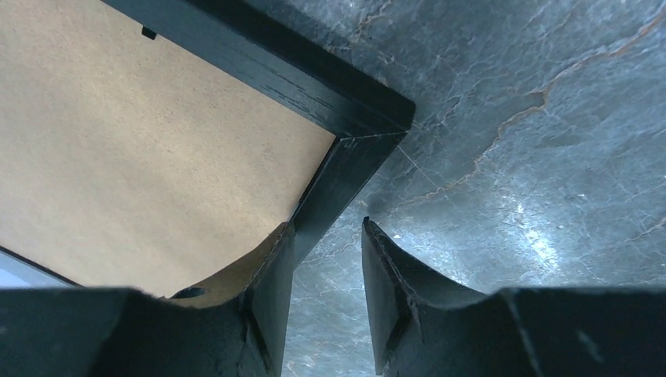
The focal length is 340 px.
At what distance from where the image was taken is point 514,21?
0.268 feet

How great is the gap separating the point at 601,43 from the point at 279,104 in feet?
0.293

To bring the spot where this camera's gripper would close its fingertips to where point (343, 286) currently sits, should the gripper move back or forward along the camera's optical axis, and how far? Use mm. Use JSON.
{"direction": "forward", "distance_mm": 56}

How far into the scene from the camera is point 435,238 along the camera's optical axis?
5.79 inches

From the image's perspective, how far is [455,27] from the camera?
8.7cm

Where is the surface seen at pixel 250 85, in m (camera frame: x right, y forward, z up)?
(-0.025, 0.106, 0.033)

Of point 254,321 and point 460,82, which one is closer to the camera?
point 254,321

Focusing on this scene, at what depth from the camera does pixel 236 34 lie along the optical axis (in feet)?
0.310

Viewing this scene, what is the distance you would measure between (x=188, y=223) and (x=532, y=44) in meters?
0.184

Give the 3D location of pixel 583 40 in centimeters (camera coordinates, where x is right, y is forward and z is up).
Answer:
(6.0, 8.0, 3.5)

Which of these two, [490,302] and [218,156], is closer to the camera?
[490,302]

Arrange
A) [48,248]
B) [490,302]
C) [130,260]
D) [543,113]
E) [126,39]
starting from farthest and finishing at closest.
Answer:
[48,248], [130,260], [126,39], [543,113], [490,302]

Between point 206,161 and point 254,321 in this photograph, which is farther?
point 206,161

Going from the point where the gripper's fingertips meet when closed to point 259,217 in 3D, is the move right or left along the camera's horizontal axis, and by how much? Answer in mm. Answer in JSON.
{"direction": "left", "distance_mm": 34}

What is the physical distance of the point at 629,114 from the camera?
88 millimetres

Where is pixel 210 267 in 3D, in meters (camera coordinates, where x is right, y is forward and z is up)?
(-0.083, 0.232, -0.053)

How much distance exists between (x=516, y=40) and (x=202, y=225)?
0.567 feet

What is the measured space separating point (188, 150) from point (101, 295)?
4.98 inches

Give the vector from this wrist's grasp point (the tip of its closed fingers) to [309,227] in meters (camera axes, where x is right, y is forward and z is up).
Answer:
(-0.008, 0.010, -0.001)

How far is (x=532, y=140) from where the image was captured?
0.102m

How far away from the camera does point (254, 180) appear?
14.8 centimetres

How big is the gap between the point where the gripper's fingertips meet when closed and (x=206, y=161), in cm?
6.1

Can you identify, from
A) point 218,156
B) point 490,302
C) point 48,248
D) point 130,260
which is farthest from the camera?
point 48,248

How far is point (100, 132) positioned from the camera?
0.163 meters

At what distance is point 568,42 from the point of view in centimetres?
8.1

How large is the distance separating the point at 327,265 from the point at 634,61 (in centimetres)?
15.5

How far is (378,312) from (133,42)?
0.120m
